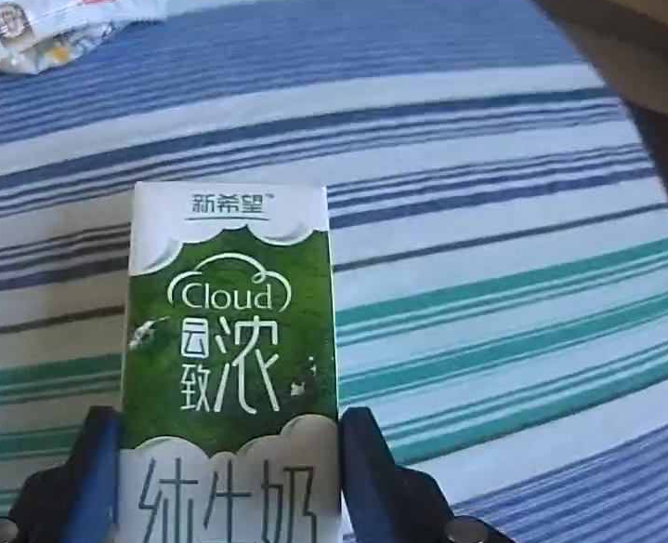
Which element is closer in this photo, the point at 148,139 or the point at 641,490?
the point at 641,490

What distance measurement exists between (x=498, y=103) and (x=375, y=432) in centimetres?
13.8

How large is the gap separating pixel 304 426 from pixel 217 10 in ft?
0.531

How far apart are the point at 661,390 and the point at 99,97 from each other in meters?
0.207

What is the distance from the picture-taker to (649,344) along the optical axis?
0.541 feet

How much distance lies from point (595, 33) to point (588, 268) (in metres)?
0.915

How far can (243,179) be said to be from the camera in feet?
0.557

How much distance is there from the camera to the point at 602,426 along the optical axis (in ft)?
0.498

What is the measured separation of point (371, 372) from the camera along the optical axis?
5.89 inches

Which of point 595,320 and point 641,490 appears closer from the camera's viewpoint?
point 641,490

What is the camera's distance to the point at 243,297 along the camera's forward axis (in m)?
0.120

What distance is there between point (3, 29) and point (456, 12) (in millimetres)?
172

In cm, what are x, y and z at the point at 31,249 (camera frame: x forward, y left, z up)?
(15.0, 8.7, 0.7)

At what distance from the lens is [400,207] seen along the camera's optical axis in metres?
0.172

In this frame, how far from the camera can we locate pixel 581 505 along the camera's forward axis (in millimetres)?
141

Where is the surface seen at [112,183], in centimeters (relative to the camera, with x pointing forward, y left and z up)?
(16.3, 6.6, 2.7)

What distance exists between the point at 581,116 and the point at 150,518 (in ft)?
0.644

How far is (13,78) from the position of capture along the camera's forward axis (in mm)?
177

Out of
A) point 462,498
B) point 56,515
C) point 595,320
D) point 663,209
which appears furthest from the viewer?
point 663,209

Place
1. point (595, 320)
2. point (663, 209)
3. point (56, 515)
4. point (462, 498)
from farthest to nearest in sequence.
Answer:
point (663, 209) > point (595, 320) > point (462, 498) > point (56, 515)

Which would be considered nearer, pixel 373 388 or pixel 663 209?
pixel 373 388

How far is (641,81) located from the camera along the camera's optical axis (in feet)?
2.926

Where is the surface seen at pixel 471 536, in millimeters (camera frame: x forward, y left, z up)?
(79, -22, -39)
